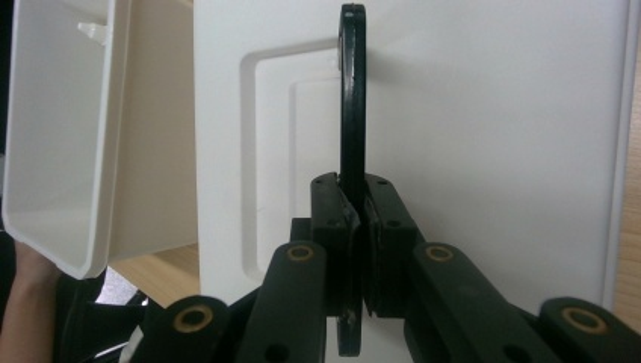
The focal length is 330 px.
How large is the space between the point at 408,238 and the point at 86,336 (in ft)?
2.127

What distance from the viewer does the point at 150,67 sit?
0.244 meters

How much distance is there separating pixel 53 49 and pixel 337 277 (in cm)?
39.7

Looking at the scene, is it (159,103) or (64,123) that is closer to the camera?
(159,103)

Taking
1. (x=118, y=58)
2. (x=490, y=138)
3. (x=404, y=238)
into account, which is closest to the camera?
(x=404, y=238)

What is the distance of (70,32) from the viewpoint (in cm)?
33.4

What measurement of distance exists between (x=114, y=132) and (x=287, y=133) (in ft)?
0.408

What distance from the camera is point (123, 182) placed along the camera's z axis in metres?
0.242

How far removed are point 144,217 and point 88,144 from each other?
173 mm

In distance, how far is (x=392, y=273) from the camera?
0.077 metres

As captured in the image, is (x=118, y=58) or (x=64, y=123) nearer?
(x=118, y=58)

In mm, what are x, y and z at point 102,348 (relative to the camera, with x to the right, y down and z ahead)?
(-364, 280, 544)

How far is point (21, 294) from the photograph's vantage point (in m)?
0.444

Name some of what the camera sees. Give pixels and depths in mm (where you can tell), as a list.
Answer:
- bin (61, 152): 346 mm
- handle (351, 91)
- lid (490, 114): 150 mm

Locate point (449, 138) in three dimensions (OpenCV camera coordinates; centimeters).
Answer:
(6.3, -2.1, 15.9)

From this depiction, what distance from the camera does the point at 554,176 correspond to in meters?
0.126

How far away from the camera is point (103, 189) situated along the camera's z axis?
0.750 feet

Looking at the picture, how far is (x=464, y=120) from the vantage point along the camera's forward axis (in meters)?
0.156
